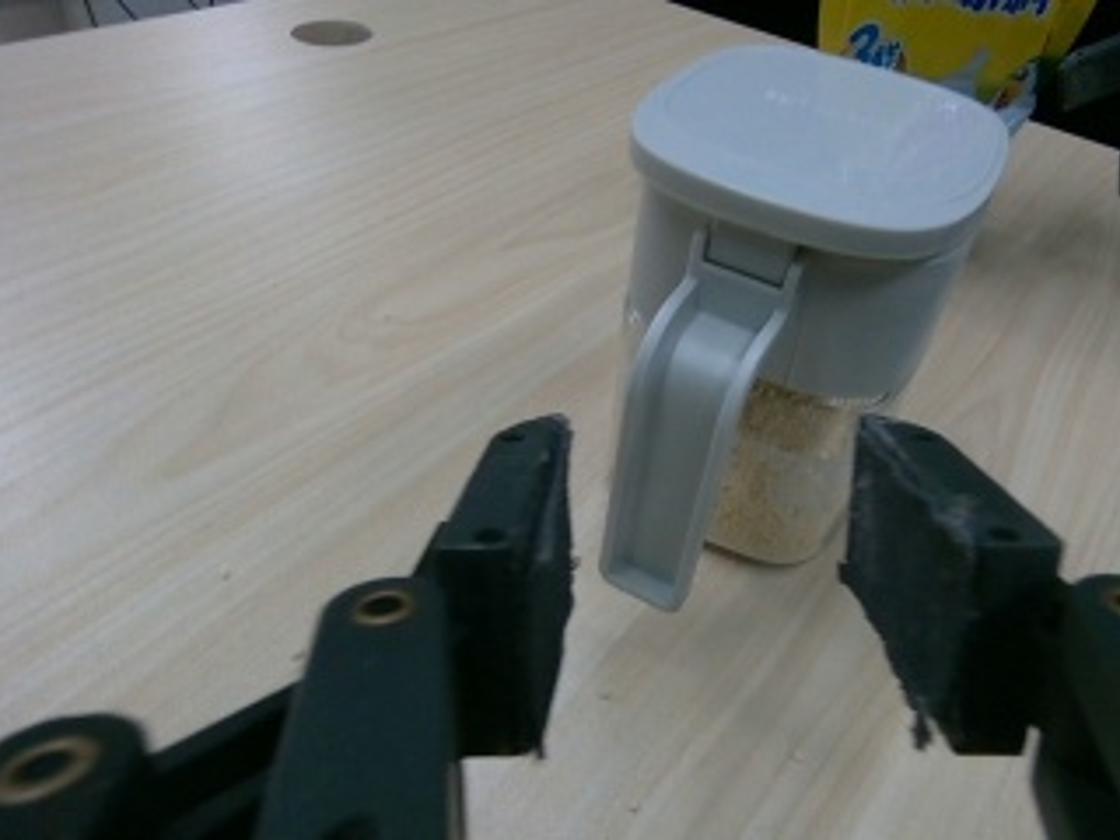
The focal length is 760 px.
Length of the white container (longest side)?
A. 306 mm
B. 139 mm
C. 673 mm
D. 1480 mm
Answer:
B
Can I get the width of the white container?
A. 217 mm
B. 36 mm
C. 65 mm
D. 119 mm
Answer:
C
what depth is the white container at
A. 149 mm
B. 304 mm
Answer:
A
